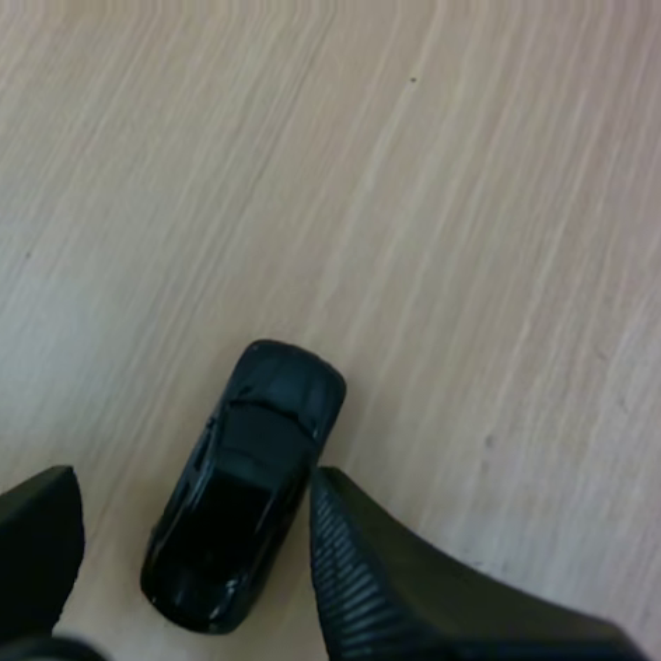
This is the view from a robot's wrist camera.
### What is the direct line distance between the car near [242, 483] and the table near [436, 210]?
~3.5 in

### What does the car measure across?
~1.1 in

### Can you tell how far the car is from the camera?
~4.7 in

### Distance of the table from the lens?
~5.8 in

